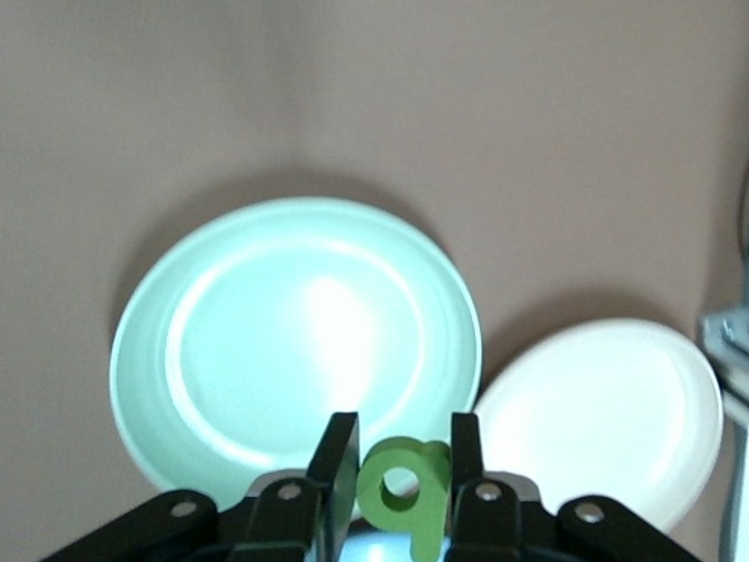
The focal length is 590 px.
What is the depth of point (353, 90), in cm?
30.9
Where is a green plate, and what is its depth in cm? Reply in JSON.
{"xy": [295, 311], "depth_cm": 33.1}
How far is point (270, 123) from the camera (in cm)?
30.2
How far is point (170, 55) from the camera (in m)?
0.28
